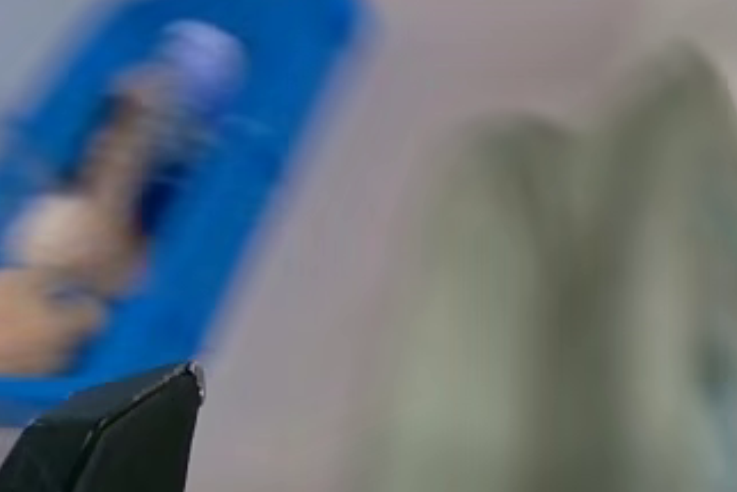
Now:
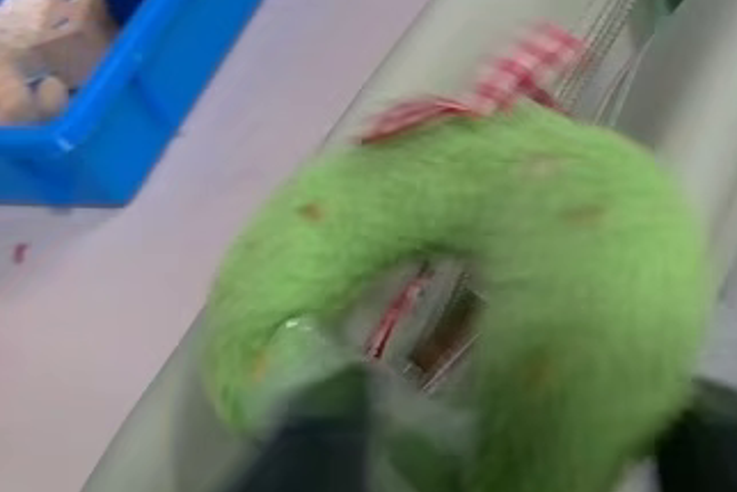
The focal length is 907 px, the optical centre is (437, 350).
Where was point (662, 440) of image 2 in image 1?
on the gripper
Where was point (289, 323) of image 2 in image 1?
out of view
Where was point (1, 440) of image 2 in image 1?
out of view
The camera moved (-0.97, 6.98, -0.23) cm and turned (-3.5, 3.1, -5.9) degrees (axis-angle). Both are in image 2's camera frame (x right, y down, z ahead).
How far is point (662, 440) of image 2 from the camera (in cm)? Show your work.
Match in image 1: it moves with the camera, so can't triangulate
Depth ≈ 9.5 cm
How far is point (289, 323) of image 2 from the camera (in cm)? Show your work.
Match in image 1: out of view, so can't triangulate
Depth ≈ 11.9 cm
